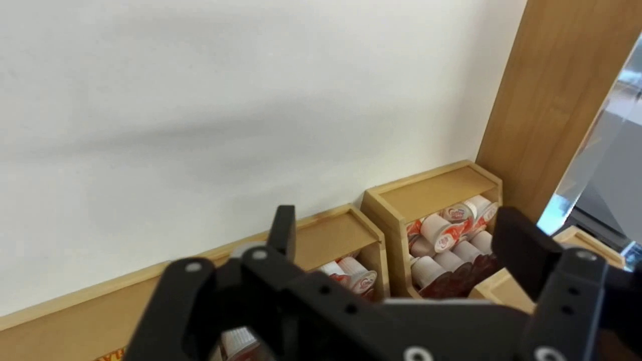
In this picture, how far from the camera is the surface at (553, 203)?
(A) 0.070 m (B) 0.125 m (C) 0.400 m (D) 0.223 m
C
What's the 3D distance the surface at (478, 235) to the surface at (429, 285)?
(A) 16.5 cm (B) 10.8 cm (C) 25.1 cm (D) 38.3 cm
B
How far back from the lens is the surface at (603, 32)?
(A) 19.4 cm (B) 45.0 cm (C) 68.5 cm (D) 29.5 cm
D
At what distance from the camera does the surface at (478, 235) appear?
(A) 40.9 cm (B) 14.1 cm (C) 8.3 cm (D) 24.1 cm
A
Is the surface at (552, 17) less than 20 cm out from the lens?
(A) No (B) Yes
A
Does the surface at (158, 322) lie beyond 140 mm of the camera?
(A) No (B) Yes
A
